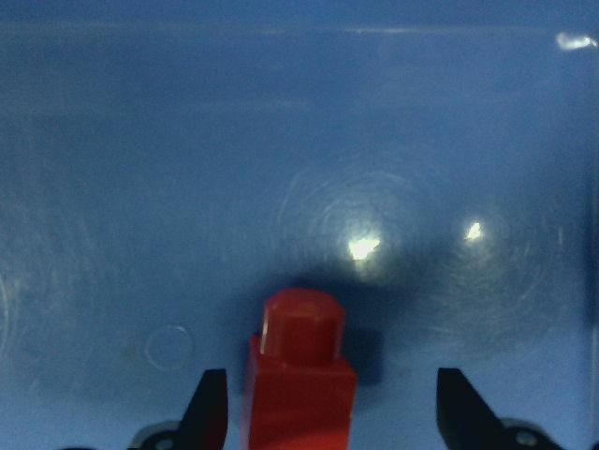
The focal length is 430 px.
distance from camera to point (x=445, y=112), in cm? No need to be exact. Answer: Relative to the camera, point (x=445, y=112) sits at a depth of 16 centimeters.
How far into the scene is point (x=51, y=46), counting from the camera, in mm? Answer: In camera coordinates, point (x=51, y=46) has a depth of 137 millimeters.
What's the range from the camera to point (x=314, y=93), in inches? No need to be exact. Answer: From where the picture was taken, point (x=314, y=93) is about 6 inches away.
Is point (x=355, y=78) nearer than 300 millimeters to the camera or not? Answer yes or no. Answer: yes
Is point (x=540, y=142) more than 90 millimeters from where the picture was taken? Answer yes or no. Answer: yes
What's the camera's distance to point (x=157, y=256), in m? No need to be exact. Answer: Point (x=157, y=256) sits 0.15 meters from the camera.
